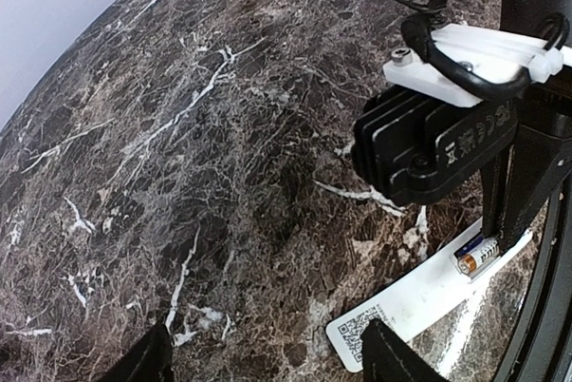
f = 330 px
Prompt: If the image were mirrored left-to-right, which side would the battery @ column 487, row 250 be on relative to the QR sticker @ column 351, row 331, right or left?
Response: left

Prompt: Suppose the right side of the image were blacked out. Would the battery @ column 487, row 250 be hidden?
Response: yes

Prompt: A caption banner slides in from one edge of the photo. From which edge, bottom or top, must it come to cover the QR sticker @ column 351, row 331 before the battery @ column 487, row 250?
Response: bottom

